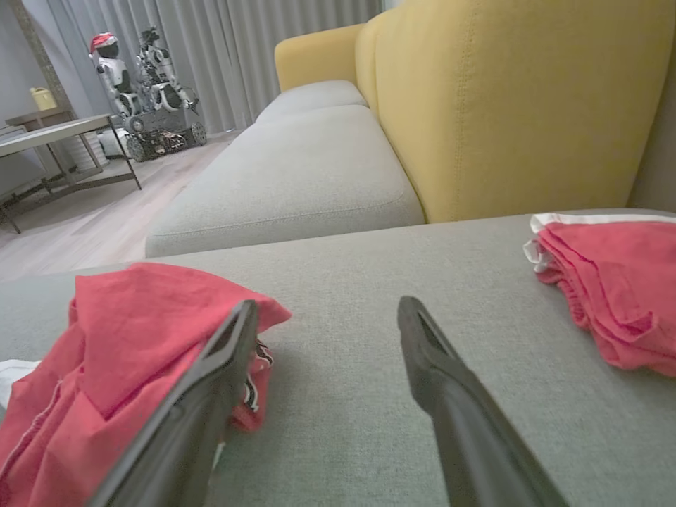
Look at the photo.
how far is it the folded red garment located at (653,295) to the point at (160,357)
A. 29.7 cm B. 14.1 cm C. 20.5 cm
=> A.
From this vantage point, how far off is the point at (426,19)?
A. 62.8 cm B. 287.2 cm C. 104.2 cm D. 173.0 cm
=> A.
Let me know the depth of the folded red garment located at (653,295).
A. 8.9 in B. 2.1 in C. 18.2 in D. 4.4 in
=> A.
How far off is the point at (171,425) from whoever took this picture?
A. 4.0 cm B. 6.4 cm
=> B.
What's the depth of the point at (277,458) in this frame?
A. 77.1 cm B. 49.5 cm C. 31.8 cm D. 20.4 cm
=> D.
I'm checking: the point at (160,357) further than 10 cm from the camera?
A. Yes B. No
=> A.
